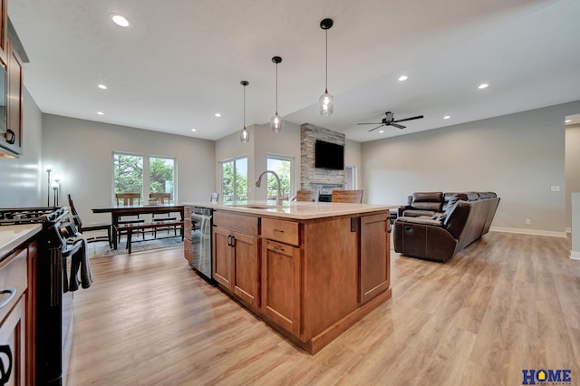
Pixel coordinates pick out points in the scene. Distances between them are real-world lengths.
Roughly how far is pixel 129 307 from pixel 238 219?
1294 mm

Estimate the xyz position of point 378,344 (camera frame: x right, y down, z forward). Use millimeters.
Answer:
(613, 1053, 1583)

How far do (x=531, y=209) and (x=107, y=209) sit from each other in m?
8.95

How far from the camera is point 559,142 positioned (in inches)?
199

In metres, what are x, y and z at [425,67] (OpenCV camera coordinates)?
(2.01, -1.86, 3.39)

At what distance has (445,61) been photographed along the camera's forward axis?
3217 mm

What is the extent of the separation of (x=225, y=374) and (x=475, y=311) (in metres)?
2.11

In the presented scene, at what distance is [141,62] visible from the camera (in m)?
2.90

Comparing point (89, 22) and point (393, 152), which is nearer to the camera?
point (89, 22)

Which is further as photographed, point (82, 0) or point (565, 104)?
point (565, 104)

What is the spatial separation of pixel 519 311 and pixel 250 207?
100 inches

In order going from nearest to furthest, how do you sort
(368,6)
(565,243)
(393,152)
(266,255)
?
(266,255)
(368,6)
(565,243)
(393,152)

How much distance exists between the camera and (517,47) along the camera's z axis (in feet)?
9.66

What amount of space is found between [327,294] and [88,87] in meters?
4.67

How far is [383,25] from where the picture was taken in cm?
227

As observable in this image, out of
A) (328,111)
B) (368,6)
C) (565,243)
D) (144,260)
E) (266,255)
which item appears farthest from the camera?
(565,243)

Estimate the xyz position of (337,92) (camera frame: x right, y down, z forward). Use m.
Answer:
(0.81, -1.70, 3.87)

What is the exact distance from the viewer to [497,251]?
393 centimetres

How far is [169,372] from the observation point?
4.42 ft

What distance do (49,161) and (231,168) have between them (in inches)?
155

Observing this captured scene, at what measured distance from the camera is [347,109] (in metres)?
5.24

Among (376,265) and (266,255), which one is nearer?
(266,255)

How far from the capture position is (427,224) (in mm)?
3379
